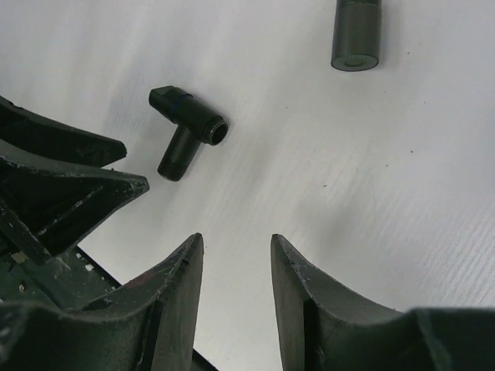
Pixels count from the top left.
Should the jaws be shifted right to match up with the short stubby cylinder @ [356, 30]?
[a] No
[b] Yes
b

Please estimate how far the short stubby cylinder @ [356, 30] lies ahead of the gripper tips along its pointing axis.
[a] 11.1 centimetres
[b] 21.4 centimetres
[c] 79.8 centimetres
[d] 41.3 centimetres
a

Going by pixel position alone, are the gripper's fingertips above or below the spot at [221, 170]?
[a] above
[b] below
b

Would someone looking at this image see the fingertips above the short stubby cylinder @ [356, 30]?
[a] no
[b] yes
a

